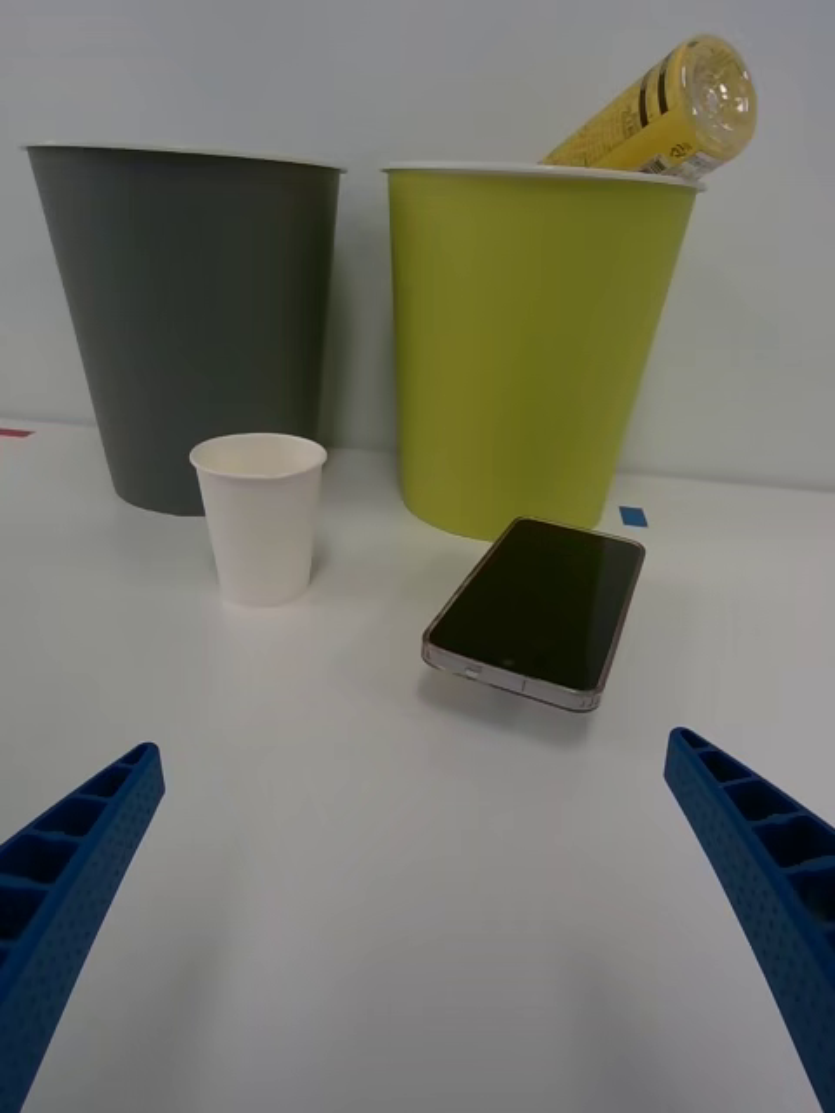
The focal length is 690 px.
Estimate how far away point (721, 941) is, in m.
0.222
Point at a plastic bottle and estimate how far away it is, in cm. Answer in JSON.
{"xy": [668, 106], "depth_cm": 34.9}
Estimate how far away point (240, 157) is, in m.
0.369
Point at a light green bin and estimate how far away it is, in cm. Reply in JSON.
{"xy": [529, 341], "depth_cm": 40.7}
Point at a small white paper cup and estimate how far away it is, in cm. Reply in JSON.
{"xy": [260, 515], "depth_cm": 35.2}
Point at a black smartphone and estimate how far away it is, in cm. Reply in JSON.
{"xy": [541, 607], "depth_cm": 33.0}
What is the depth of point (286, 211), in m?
0.404
